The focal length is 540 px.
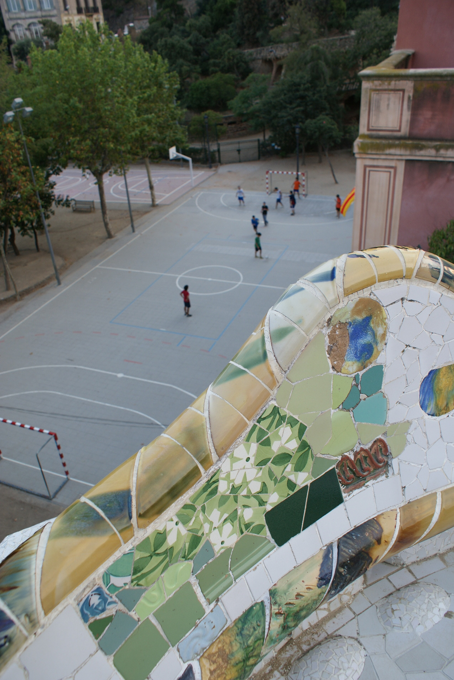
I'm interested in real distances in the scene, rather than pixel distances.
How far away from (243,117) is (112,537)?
45177mm

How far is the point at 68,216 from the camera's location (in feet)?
97.5

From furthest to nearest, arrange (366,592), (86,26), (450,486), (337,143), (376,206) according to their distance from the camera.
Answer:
(337,143)
(86,26)
(376,206)
(366,592)
(450,486)

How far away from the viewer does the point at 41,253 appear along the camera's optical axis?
982 inches

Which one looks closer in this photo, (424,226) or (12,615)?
(12,615)

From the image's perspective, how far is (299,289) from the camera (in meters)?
4.27

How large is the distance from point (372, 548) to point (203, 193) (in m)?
28.8

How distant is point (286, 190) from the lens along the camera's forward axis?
3127 centimetres

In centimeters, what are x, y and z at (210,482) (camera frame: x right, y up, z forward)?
(-12, -106, 406)

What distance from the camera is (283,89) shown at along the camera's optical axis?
120 ft

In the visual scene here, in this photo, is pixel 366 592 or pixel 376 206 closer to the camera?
pixel 366 592

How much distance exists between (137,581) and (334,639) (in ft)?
9.42

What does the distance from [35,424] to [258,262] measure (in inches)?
452

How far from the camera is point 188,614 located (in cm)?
405

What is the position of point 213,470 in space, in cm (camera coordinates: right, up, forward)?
(-10, -98, 407)

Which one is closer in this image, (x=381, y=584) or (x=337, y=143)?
(x=381, y=584)

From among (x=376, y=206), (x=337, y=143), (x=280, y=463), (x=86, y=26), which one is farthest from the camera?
(x=337, y=143)

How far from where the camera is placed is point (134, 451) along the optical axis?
13.1 m

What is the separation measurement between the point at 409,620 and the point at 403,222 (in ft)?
33.3

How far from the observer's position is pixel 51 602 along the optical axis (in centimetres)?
352

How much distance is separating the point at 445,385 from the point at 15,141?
61.2ft

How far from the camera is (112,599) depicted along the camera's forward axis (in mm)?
3748

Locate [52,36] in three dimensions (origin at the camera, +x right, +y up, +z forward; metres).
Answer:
(-18.28, 31.81, 56.84)
